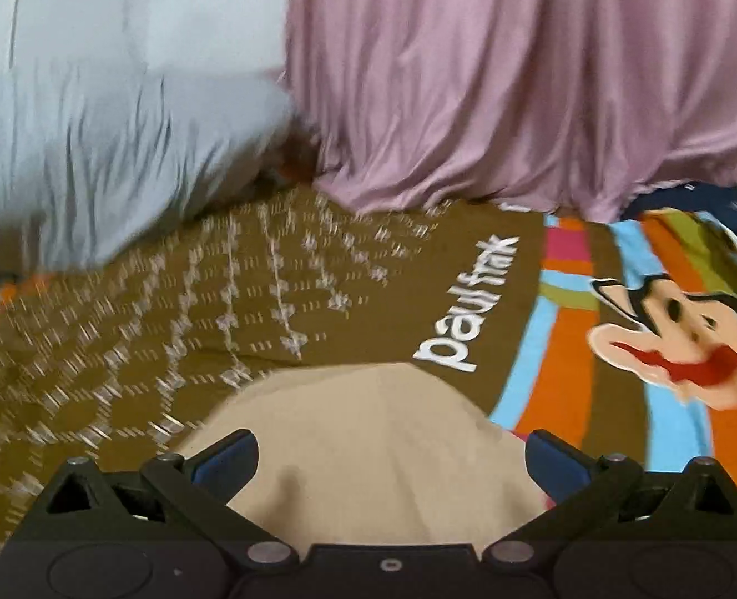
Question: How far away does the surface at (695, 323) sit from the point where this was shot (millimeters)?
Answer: Approximately 417 mm

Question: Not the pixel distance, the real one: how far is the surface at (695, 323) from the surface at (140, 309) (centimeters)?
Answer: Approximately 77.8 cm

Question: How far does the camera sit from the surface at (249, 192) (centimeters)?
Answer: Approximately 109.2 cm

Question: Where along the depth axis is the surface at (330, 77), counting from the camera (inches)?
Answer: Approximately 43.8 in

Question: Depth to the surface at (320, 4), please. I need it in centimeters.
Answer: Approximately 103.5 cm

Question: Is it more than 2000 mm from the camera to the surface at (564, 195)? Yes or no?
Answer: No

